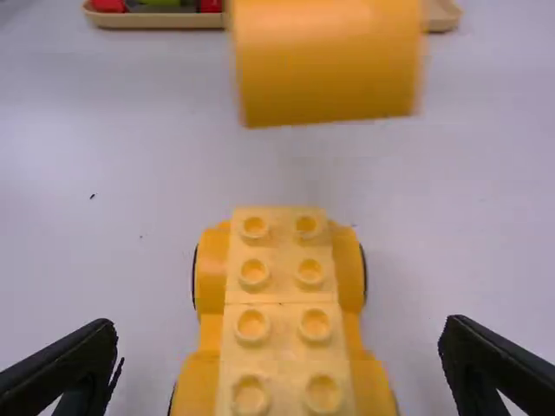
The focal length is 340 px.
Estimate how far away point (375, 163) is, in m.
0.200
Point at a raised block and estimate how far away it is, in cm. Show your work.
Location: (329, 61)
Edge pixels: (236, 64), (421, 64)
Size in the image = 421 - 236 = 185 px
Physical size ~ 3.3 cm
Depth = focal length * physical size / size in the image = 340 * 3.3 / 185 = 6.1 cm
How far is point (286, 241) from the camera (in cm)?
10.8
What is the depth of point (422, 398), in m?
0.115
